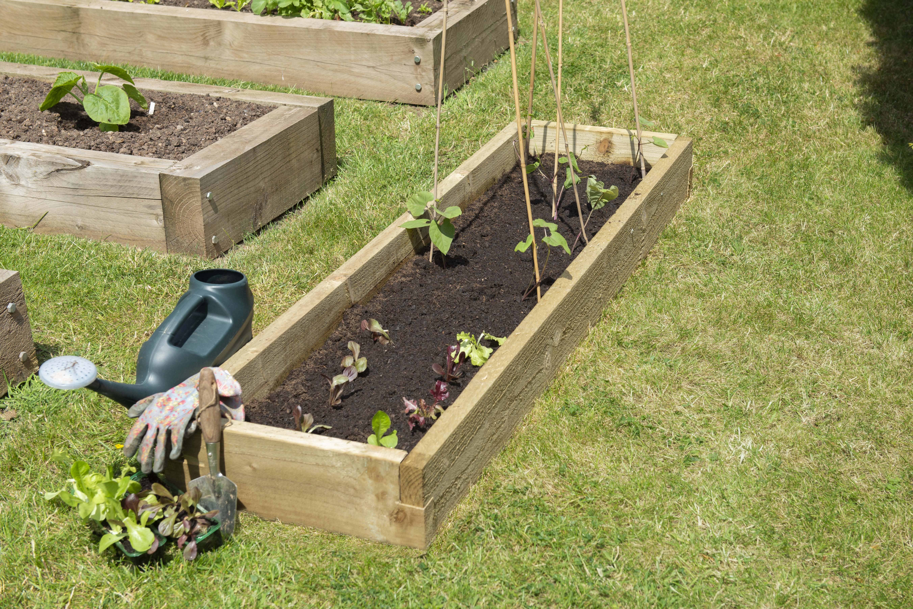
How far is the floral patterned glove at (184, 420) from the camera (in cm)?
220.1
